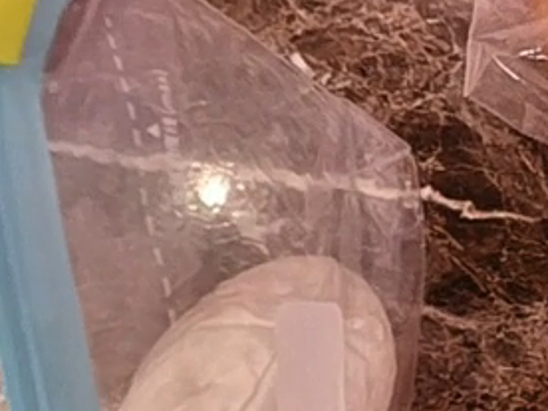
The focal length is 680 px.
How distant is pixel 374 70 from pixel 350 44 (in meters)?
0.012

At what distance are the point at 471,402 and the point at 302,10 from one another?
0.444ft

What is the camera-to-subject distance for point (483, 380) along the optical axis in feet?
0.604

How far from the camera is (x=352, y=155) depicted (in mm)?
207

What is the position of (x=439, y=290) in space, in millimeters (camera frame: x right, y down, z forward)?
(48, 24, 193)

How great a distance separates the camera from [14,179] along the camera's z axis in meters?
0.076

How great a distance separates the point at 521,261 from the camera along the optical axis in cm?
19.0

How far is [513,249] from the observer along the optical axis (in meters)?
0.192

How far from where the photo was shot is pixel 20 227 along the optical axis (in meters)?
0.075

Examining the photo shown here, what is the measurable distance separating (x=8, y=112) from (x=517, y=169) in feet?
0.523

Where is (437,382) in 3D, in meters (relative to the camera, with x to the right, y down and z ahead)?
(0.048, 0.049, 0.187)

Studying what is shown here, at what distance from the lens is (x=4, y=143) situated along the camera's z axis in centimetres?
7.5

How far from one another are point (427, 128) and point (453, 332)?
0.062m

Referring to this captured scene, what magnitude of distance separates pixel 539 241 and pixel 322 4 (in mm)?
103

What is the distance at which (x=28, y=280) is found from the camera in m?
0.074

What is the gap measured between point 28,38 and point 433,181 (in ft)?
0.479

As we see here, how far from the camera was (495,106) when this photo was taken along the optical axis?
0.655 feet

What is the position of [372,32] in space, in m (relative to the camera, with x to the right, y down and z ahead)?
(0.033, -0.057, 0.219)
